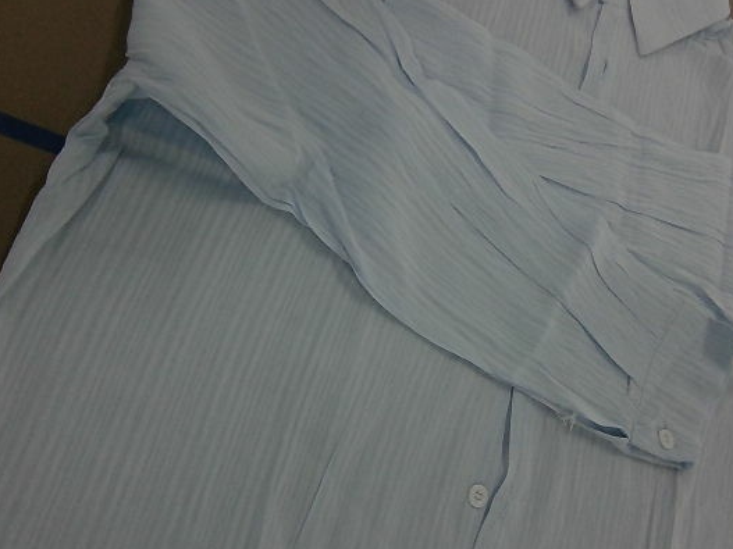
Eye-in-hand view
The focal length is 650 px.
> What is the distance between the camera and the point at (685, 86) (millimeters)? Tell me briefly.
The point at (685, 86) has a depth from the camera of 481 mm.
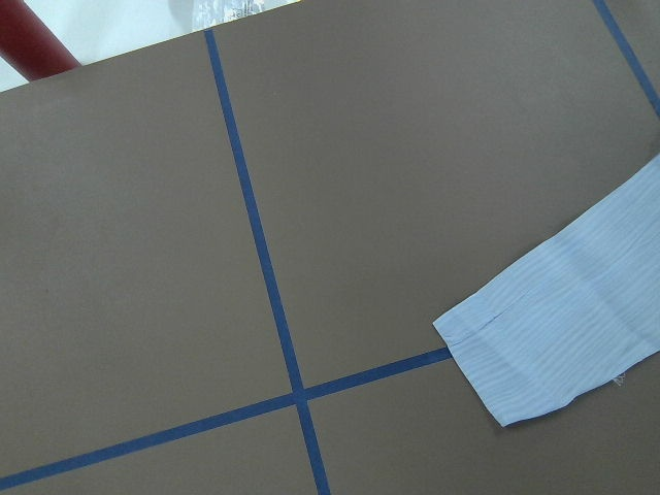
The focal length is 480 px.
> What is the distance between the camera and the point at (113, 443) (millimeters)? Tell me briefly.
The point at (113, 443) has a depth from the camera of 414 mm.
